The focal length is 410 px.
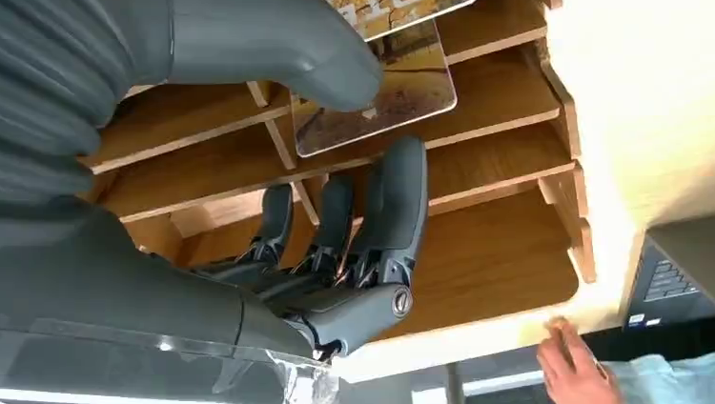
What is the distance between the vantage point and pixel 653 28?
8.52 inches

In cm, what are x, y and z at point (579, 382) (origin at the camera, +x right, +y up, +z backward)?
(25.3, -20.6, -45.3)

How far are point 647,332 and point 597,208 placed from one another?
0.938ft

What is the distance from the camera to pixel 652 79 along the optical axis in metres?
0.240

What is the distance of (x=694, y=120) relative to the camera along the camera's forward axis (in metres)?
0.262

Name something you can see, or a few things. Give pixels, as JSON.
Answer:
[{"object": "box", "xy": [501, 254]}]

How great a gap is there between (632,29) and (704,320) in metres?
0.436

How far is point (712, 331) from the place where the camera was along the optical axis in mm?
489

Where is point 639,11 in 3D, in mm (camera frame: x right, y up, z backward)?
(147, 100, -210)

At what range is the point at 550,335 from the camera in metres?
0.503

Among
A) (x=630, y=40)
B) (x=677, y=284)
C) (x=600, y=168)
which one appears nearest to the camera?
(x=630, y=40)

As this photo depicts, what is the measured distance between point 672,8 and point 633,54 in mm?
27

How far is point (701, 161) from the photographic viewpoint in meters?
0.290

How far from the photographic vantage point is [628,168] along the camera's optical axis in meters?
0.295

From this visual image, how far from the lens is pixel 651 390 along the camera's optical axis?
0.478 metres

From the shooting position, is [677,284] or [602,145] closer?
[602,145]

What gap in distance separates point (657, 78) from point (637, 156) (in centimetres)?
6.6
